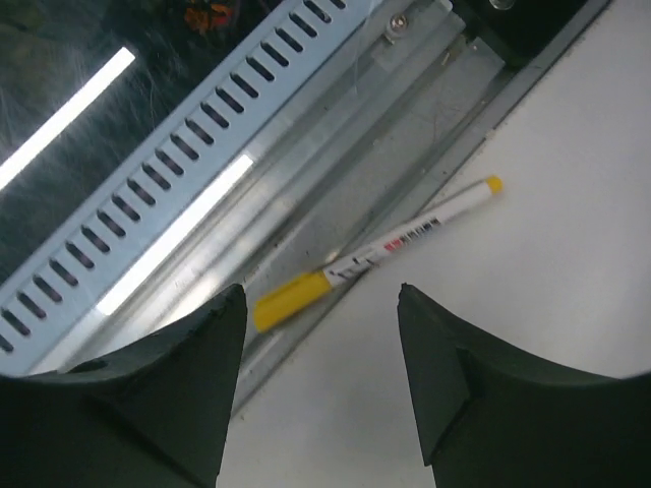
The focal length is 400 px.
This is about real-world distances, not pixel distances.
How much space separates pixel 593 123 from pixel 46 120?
11.29 inches

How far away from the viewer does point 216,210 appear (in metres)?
0.200

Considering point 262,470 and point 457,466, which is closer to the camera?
point 457,466

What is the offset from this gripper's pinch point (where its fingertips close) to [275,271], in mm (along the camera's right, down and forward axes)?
(-25, -5, 52)

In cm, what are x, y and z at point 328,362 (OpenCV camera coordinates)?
(0.0, 5.9, 20.0)

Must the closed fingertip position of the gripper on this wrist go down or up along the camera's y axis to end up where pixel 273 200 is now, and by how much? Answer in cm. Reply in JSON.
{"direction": "up", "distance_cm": 4.1}

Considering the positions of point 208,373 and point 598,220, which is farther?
point 598,220

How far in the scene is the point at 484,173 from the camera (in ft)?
0.682

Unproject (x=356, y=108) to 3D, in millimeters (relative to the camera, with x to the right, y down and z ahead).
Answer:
(15, -72, 206)

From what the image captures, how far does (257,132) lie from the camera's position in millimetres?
203

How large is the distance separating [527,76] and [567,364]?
6.12 inches

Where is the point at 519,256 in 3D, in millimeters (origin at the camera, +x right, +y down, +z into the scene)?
(101, 5, 208)

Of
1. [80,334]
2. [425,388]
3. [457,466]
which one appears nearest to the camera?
[457,466]

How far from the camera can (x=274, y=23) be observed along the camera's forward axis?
0.675 feet

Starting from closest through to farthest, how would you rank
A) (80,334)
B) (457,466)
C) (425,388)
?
(457,466), (425,388), (80,334)

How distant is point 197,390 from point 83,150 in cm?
16.3

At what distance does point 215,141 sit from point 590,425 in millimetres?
193

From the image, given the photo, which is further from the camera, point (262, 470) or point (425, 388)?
point (262, 470)

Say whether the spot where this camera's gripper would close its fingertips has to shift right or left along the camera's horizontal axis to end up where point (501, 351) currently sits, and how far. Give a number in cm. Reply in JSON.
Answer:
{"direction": "right", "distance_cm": 3.9}

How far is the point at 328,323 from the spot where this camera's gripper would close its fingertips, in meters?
0.056

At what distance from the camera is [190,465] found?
0.089 metres

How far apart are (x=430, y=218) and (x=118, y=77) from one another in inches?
6.93

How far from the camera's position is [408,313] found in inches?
5.32

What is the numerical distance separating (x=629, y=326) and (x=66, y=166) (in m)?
0.305

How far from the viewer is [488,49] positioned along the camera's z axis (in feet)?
0.698

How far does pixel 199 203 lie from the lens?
0.656ft

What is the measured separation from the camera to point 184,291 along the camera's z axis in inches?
7.78
